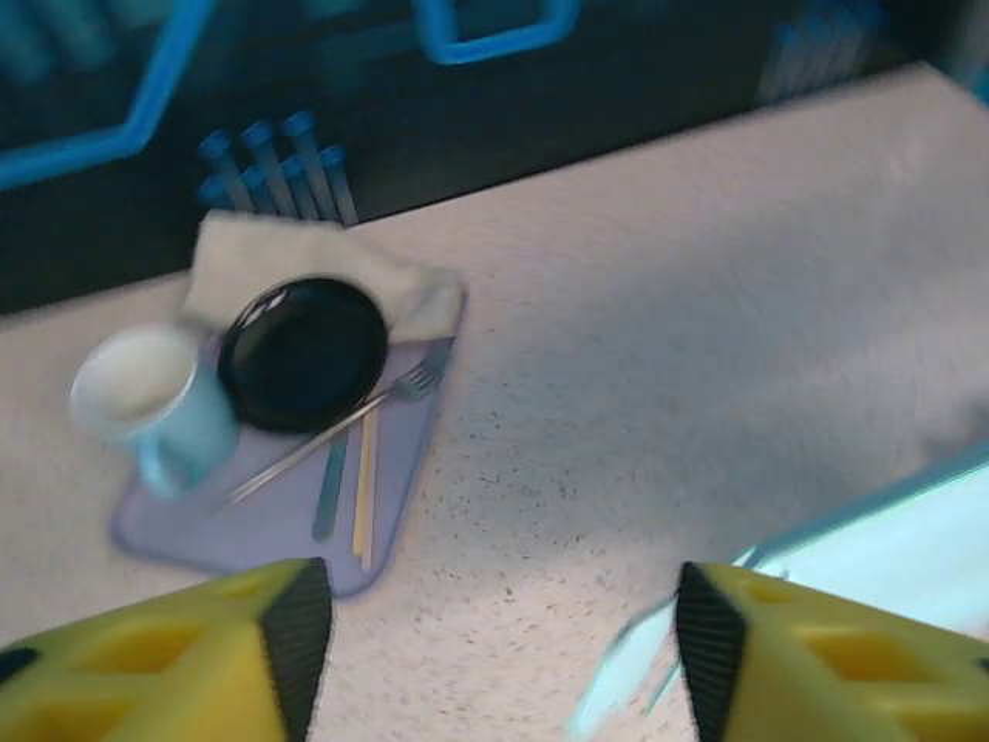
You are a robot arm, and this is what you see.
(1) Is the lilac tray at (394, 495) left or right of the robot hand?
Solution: left
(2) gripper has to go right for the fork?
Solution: Nope.
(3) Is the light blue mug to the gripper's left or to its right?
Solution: left
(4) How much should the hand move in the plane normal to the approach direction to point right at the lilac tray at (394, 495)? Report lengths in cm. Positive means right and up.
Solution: (-8, -22)
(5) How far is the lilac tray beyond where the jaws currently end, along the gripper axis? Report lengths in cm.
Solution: 29
